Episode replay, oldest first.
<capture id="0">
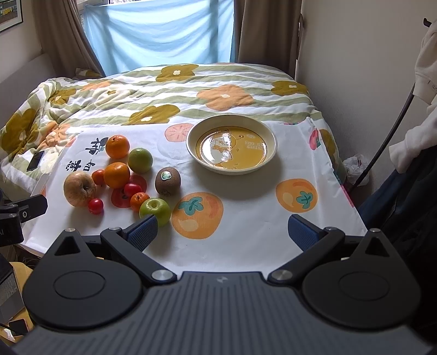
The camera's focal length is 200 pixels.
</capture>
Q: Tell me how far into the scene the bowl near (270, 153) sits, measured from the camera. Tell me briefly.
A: 429 millimetres or so.
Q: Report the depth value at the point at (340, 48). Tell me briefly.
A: 836 millimetres, roughly.
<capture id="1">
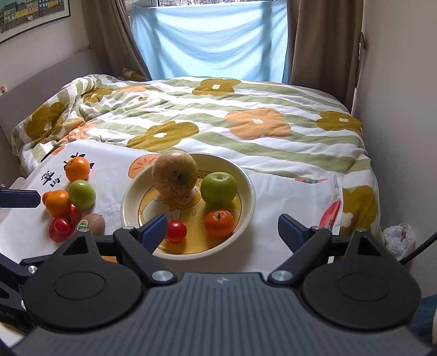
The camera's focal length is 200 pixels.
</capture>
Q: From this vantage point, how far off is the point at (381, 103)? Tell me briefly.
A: 749 millimetres from the camera.
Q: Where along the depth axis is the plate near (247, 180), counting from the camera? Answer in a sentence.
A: It's roughly 305 millimetres from the lens.
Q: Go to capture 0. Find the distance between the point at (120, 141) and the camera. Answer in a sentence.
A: The camera is 429 millimetres from the point at (120, 141).
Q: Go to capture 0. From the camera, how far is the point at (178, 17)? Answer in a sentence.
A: It's roughly 1297 millimetres from the lens.
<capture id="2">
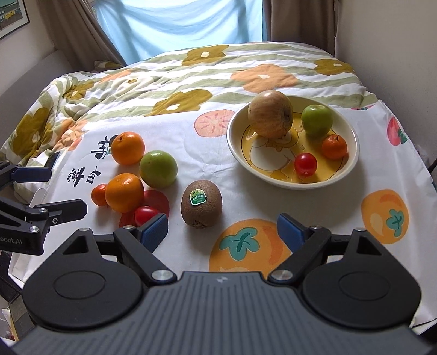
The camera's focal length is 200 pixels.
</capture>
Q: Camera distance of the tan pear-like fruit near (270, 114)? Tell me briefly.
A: Roughly 264 millimetres from the viewpoint.
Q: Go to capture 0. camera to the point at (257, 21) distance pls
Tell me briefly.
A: Close to 1211 millimetres.
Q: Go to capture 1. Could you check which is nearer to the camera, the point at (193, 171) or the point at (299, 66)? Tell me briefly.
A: The point at (193, 171), it seems.
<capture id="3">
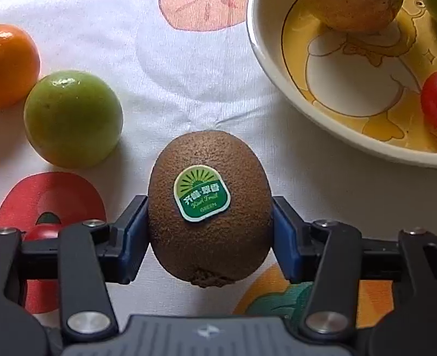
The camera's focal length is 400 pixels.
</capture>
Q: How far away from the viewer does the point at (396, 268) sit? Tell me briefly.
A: Estimated at 89 millimetres.
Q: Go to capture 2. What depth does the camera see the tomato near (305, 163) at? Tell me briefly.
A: Maybe 246 millimetres.
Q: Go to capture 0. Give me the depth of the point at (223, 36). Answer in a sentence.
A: That's 1457 millimetres.
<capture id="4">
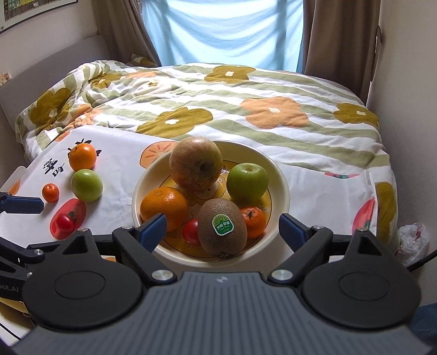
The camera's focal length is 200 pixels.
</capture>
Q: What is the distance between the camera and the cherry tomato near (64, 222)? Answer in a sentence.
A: The depth is 233 millimetres.
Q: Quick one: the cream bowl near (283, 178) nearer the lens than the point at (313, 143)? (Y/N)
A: Y.
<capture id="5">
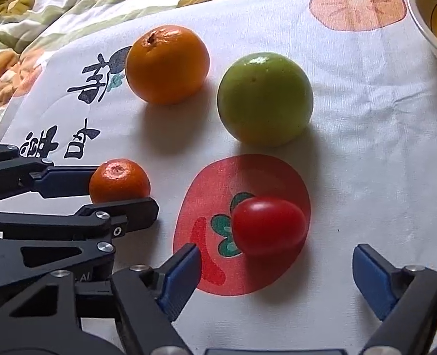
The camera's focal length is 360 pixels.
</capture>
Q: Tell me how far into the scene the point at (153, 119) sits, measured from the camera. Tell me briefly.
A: 262 millimetres, roughly.
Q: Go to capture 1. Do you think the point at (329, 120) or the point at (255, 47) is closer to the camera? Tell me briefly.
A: The point at (329, 120), it seems.
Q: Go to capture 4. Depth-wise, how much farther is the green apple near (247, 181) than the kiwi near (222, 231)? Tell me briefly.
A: Roughly 58 millimetres.
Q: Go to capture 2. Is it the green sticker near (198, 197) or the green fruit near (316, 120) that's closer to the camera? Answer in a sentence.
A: It's the green sticker.
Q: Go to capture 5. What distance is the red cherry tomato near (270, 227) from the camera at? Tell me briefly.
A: Close to 167 millimetres.
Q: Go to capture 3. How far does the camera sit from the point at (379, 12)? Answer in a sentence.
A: The camera is 198 millimetres from the point at (379, 12).
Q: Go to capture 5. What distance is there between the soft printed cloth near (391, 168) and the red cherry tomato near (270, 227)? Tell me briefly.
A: Approximately 77 millimetres.
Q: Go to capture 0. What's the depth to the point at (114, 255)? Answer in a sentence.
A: Its depth is about 71 millimetres.
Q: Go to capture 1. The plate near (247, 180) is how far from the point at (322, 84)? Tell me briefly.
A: Best guess: 1274 millimetres.
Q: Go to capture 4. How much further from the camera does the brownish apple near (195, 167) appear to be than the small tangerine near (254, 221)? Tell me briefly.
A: 33 millimetres more distance.
